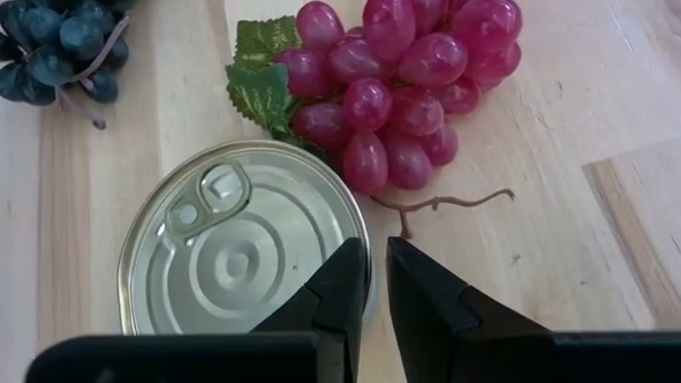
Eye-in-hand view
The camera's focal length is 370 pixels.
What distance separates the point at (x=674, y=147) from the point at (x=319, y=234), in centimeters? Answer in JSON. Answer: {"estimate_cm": 13.4}
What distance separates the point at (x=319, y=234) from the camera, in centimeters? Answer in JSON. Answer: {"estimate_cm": 12.4}
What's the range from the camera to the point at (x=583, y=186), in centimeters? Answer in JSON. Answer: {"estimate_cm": 13.9}
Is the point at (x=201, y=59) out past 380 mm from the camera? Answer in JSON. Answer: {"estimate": false}
